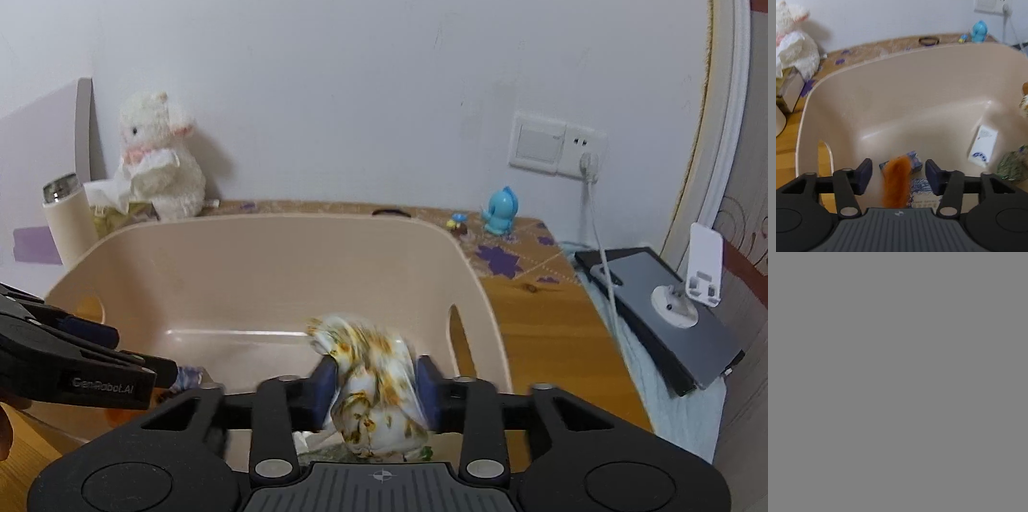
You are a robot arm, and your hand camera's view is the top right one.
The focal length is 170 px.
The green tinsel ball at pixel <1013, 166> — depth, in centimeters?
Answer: About 18.0 cm
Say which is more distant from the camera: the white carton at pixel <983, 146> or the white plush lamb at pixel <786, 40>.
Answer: The white plush lamb
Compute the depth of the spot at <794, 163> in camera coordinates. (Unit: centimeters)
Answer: About 23.4 cm
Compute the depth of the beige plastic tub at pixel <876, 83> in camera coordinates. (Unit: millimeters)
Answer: About 200 mm
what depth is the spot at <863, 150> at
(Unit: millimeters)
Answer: About 241 mm
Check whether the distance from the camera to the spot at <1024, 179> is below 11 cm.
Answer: No
